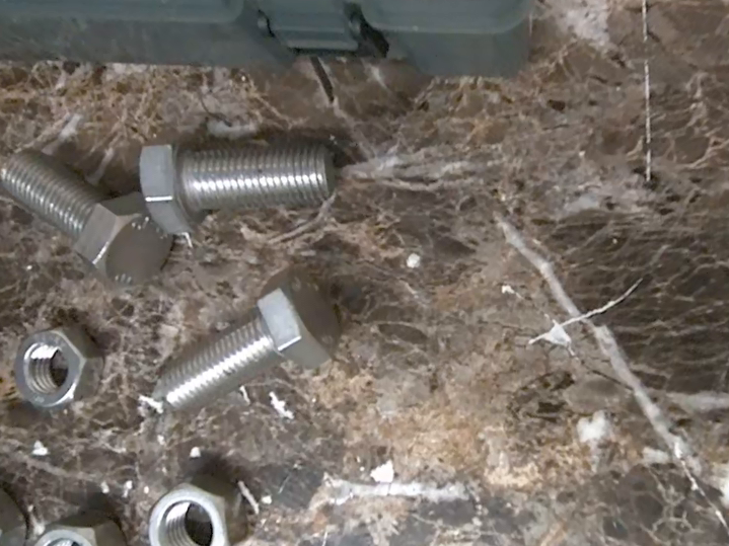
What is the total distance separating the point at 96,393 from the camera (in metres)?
0.227

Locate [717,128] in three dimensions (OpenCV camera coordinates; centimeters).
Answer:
(9.8, -3.8, 17.9)

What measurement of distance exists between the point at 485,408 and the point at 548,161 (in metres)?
0.068

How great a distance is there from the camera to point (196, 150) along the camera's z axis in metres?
0.207

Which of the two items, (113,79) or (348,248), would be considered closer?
(348,248)

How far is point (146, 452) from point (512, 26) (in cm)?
15.8

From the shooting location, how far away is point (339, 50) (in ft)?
0.614

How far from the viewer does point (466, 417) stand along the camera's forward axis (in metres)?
0.193

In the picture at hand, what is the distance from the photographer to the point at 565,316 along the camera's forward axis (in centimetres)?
18.7

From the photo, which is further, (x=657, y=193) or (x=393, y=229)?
(x=393, y=229)

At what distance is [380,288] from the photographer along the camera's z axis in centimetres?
20.4

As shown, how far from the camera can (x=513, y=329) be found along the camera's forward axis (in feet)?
0.627

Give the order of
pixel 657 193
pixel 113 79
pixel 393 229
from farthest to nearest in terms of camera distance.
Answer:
1. pixel 113 79
2. pixel 393 229
3. pixel 657 193

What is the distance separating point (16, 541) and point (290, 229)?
0.406ft

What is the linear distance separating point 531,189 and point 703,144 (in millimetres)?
49

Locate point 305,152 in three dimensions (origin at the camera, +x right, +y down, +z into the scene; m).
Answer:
(-0.014, -0.031, 0.199)

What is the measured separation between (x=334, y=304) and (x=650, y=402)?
0.095 meters

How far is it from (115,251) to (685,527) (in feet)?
0.568

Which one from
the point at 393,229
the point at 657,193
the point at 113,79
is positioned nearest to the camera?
the point at 657,193

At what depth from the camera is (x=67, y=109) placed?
23.8cm

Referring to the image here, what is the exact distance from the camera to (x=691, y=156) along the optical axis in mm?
181

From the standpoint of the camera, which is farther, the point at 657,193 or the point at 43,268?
the point at 43,268

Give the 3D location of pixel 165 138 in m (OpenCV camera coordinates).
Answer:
(-0.059, -0.038, 0.228)
